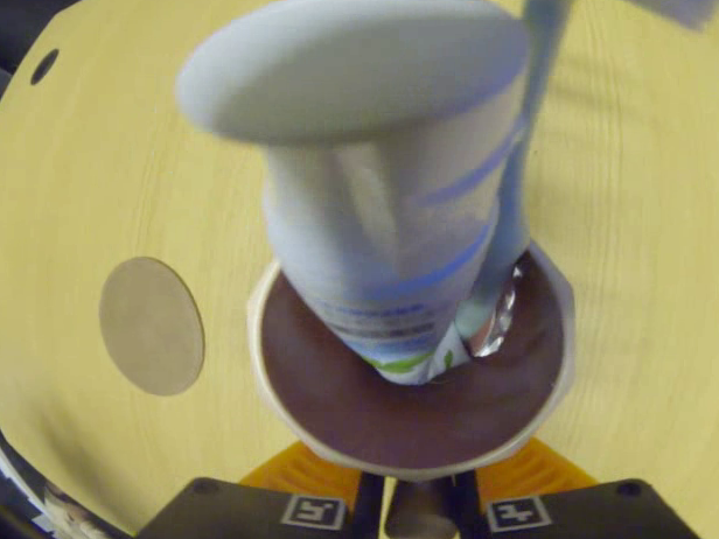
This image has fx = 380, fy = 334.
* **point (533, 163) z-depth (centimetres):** 16.6
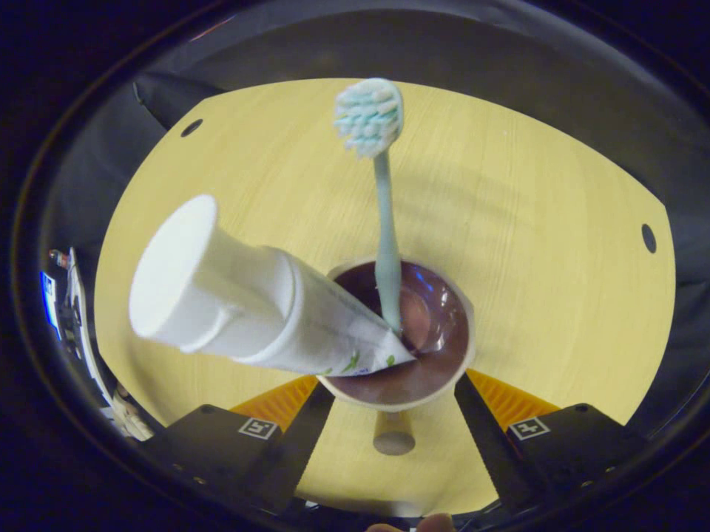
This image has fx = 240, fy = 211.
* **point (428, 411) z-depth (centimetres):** 16.5
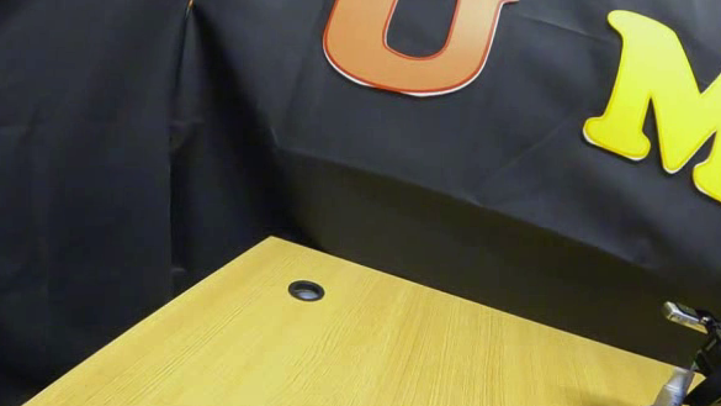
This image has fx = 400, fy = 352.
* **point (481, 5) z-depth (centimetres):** 54.8
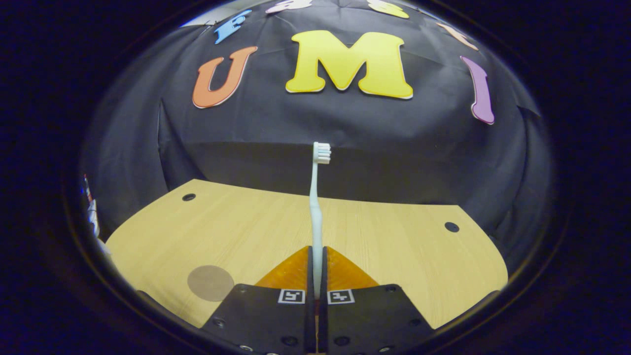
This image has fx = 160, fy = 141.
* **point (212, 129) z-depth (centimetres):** 48.8
